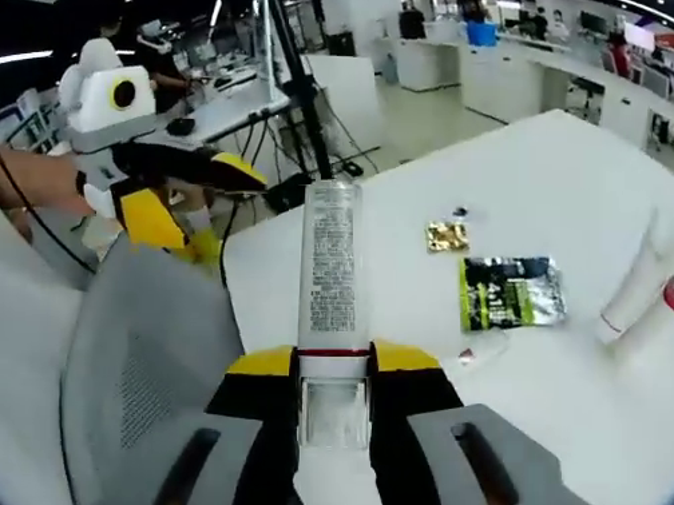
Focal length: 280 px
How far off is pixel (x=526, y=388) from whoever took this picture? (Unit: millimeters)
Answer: ~226 millimeters
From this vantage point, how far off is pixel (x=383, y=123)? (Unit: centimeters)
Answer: ~256.7 centimeters
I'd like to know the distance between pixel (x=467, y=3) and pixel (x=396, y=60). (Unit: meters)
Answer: ~2.327 meters
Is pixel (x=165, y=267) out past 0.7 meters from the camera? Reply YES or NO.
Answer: NO
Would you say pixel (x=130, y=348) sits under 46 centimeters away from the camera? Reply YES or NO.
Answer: YES
